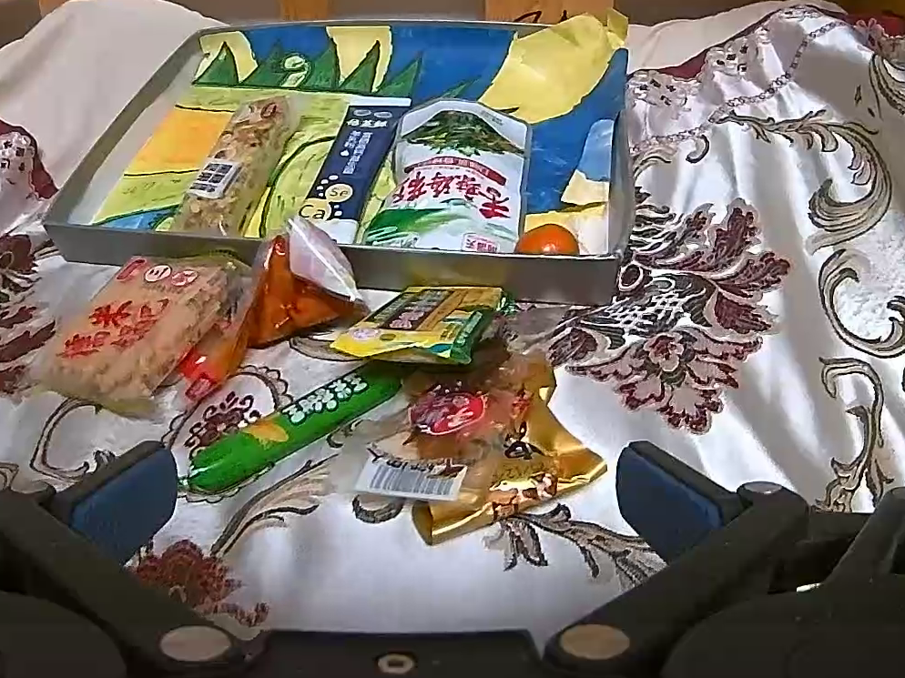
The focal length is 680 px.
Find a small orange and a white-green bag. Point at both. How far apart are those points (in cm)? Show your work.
Small orange: at (549, 241), depth: about 33.9 cm
White-green bag: at (462, 189), depth: about 38.0 cm
Difference in the image plane: about 5.1 cm
Depth difference = 38.0 - 33.9 = 4.1 cm
Straight-line distance = sqrt(difference in the image plane^2 + depth difference^2) = sqrt(5.1^2 + 4.1^2) = 6.5 cm
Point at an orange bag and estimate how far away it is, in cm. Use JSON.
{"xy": [299, 294], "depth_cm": 32.4}
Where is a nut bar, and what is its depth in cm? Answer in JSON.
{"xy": [235, 166], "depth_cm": 40.4}
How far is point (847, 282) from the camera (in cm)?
29.4
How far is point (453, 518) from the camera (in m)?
0.207
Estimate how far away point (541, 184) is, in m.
0.410
